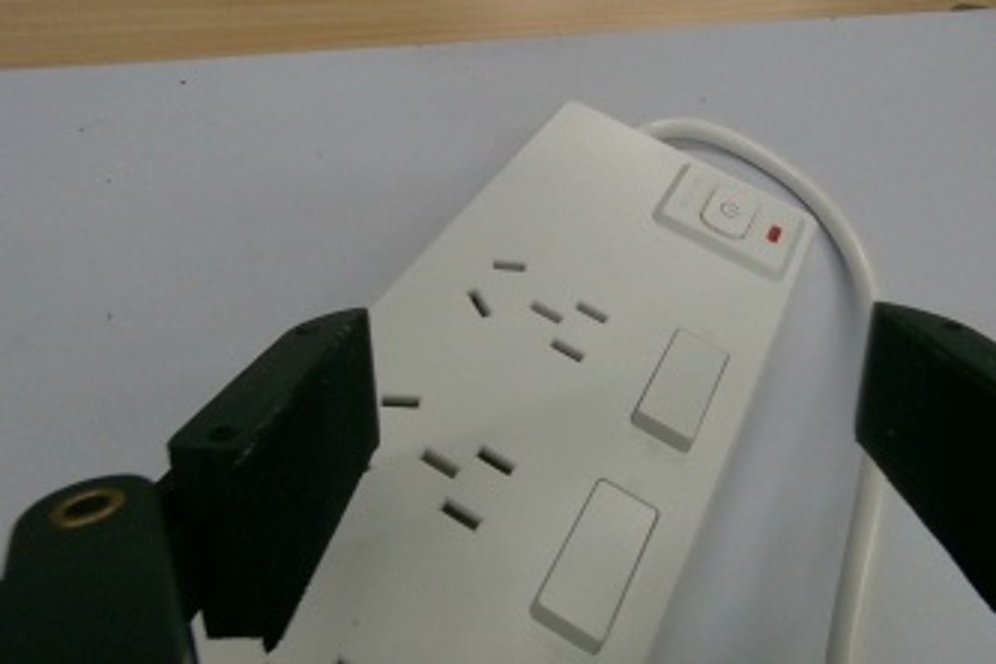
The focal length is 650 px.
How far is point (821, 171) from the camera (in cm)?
24.2
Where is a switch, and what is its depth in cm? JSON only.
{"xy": [587, 581], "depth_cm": 11.9}
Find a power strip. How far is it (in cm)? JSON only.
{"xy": [578, 321], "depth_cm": 15.4}
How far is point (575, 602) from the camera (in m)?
0.116
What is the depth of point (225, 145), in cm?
20.2
